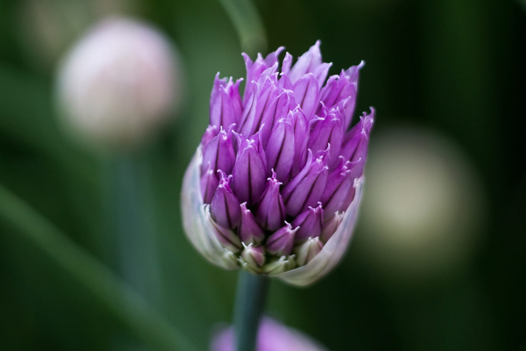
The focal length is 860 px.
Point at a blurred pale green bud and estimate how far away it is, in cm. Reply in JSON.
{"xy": [119, 84], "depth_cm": 11.8}
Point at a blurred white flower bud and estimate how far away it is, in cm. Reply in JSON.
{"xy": [419, 206], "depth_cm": 12.5}
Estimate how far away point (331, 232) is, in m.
0.07
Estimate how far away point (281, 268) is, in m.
0.07
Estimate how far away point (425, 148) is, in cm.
13.1
